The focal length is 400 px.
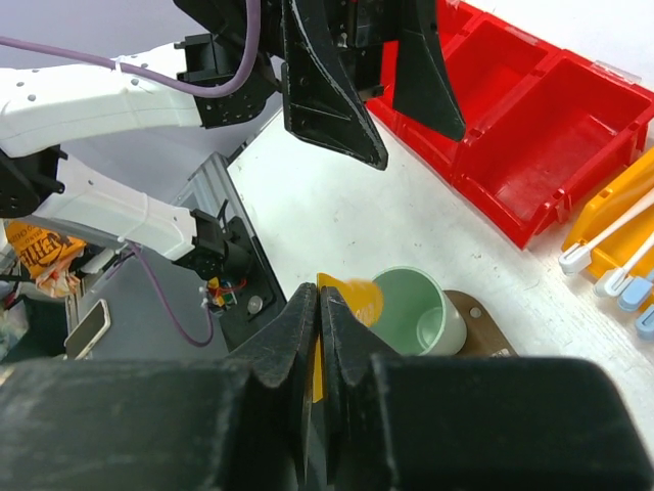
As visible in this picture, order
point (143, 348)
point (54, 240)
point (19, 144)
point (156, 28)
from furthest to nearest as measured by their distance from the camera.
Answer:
point (54, 240), point (143, 348), point (156, 28), point (19, 144)

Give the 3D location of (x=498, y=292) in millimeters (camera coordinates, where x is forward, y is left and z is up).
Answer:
(467, -202, -56)

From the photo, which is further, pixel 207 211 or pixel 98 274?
pixel 98 274

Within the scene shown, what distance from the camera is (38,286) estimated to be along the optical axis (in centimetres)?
99.4

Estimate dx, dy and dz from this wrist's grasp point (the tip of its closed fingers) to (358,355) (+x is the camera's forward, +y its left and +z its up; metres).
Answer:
(-0.067, -0.010, -0.004)

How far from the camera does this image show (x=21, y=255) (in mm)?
926

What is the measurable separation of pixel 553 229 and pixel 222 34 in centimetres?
39.7

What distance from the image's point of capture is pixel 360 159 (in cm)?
26.4

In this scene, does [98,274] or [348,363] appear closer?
[348,363]

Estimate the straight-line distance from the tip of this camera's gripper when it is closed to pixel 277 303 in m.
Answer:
0.510

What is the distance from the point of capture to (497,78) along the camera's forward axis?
21.40 inches

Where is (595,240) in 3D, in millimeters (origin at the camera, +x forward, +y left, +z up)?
(385, -261, 3)

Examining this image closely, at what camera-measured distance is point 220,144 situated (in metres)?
0.852

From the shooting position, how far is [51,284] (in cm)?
99.2

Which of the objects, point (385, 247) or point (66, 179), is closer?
point (66, 179)

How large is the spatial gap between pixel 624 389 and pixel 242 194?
642mm

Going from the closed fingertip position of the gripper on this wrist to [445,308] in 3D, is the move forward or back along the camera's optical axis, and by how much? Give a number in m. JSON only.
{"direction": "forward", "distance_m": 0.191}

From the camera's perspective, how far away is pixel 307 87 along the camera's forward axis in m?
0.272

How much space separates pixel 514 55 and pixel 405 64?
28.3 centimetres

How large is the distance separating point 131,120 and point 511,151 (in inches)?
16.88

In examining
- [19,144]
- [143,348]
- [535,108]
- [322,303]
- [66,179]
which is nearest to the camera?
[322,303]

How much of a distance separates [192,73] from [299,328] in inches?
12.83

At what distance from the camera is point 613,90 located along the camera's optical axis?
396mm

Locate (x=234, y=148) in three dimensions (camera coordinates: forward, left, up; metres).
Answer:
(0.874, 0.196, 0.207)

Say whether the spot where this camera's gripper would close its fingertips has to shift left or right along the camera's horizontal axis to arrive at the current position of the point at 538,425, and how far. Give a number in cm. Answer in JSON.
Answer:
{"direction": "right", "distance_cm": 1.9}

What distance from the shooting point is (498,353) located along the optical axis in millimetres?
424

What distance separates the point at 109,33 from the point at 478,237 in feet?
2.037
